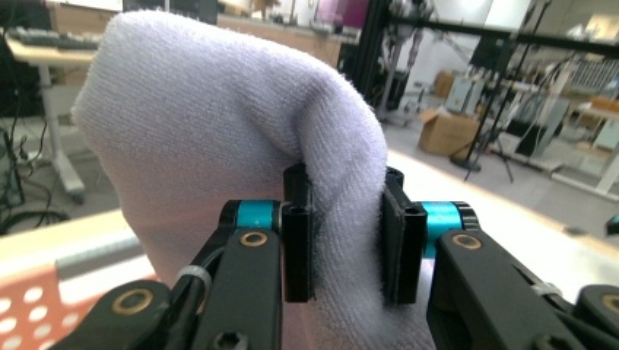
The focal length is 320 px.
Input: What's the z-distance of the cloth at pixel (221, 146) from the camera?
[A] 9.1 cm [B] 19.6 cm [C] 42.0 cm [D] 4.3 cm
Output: [A]
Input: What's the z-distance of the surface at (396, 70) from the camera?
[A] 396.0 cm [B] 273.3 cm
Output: [A]
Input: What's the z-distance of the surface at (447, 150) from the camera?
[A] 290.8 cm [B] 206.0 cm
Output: [A]
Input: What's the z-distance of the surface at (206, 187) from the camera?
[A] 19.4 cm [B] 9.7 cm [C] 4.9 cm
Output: [B]
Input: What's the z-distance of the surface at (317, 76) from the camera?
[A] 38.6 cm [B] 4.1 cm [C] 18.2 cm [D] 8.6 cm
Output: [D]
